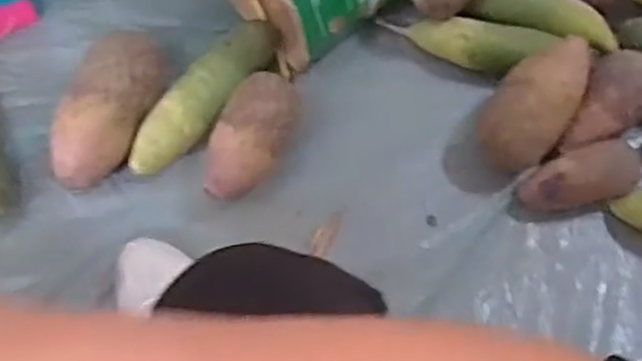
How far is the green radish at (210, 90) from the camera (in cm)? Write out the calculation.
Endpoints: (265, 24), (131, 172)
Real size ≈ 21.5 cm
Size in the image = √((265 - 131)² + (172 - 24)²) = 200 px
Focal length ≈ 760 px
Distance = focal length × real size / size in the image = 760 × 21.5 / 200 = 81.7 cm
